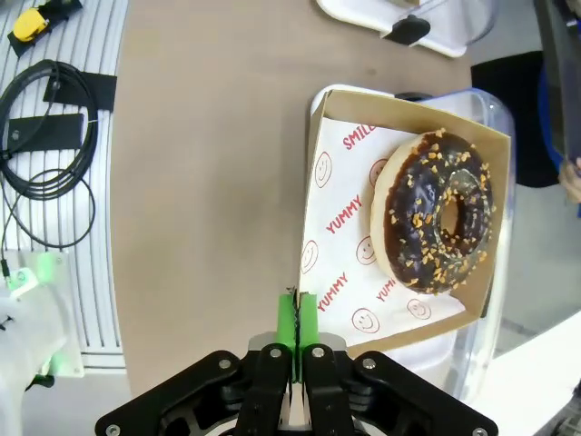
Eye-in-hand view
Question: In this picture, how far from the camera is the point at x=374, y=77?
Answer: 18.0 in

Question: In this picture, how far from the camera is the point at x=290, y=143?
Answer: 16.8 in

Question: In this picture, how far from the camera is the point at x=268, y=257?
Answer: 17.1 in

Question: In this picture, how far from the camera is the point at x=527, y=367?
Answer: 30.3 in

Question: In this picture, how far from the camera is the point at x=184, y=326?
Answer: 16.0 in

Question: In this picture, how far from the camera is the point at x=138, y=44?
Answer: 13.5 in

